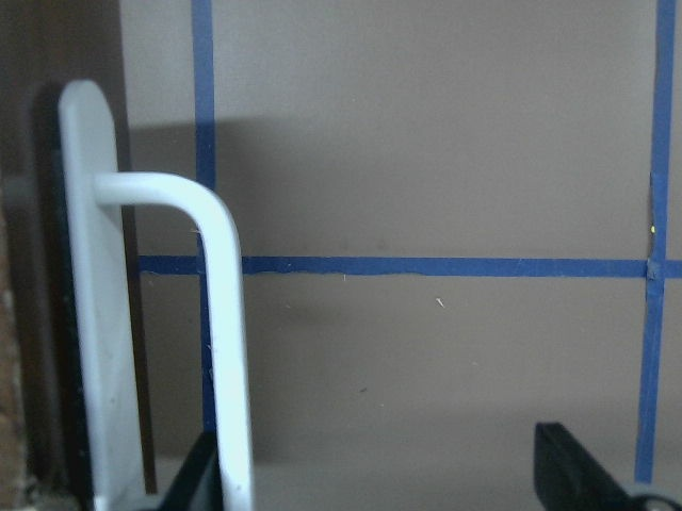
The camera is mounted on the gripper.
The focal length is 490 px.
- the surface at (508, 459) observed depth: 271 millimeters
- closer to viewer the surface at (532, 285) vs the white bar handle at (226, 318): The white bar handle at (226, 318)
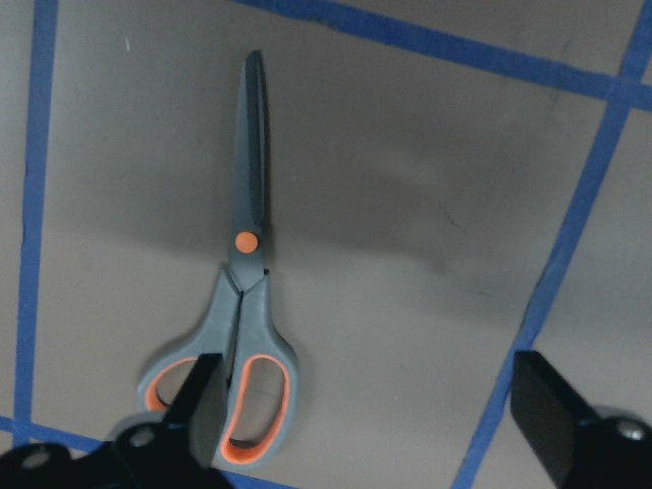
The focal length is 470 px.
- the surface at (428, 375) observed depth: 218 millimeters
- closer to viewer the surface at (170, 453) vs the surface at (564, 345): The surface at (170, 453)
